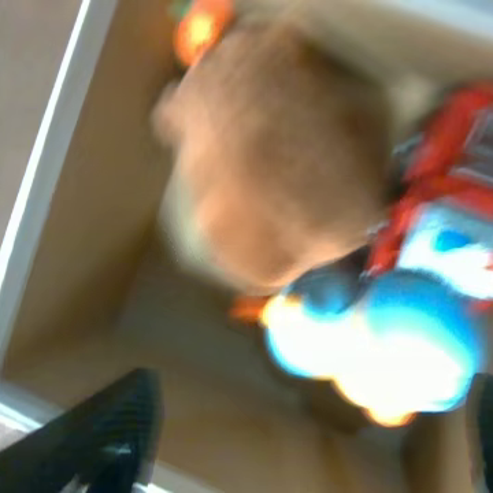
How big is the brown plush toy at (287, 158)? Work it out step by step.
Physical span ≈ 10.2 cm
Endpoints: (224, 34), (337, 256)
Span in the image = √((337 − 224)² + (256 − 34)²) = 249 px
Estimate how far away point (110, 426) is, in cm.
7.8
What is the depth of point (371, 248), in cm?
18.6
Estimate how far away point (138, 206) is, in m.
0.23
